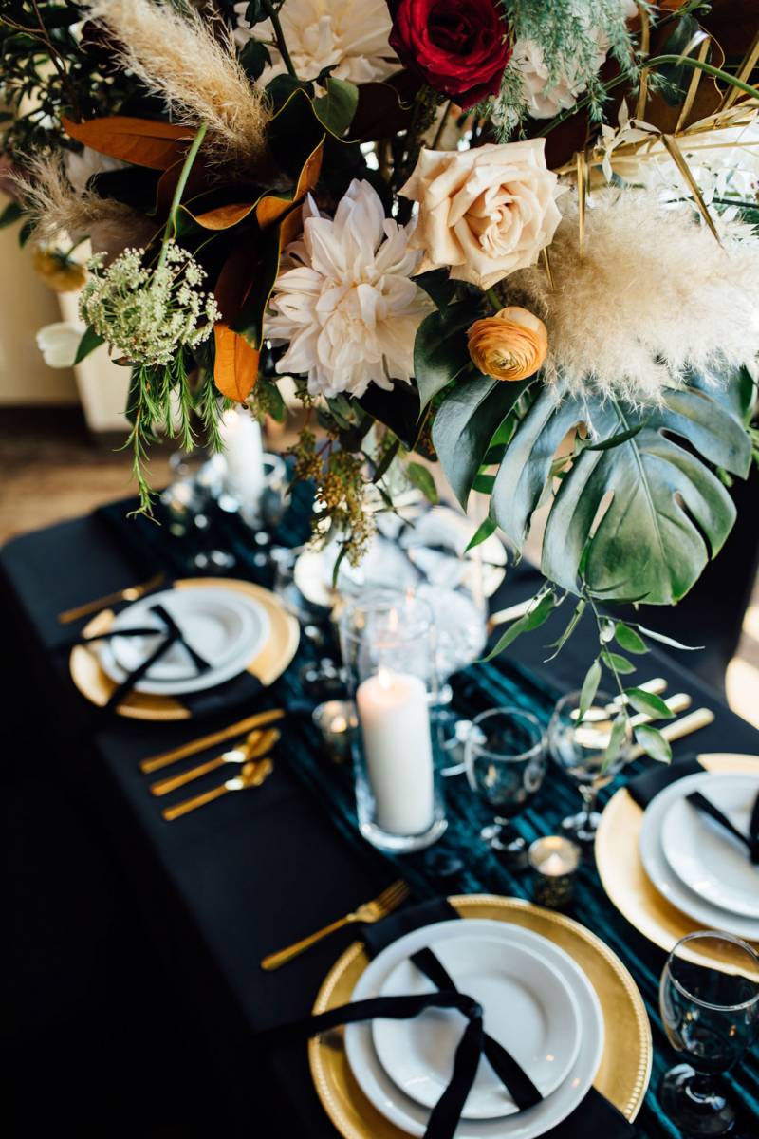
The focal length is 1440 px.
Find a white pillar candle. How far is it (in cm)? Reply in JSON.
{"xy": [398, 750], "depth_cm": 146.3}
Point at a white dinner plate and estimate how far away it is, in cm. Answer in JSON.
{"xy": [509, 1019], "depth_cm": 130.5}
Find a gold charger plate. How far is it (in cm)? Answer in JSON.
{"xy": [173, 705], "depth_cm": 170.3}
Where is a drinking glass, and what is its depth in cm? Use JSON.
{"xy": [585, 756], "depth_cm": 150.6}
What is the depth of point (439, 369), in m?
1.198
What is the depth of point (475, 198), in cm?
112.3
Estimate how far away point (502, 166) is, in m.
1.120
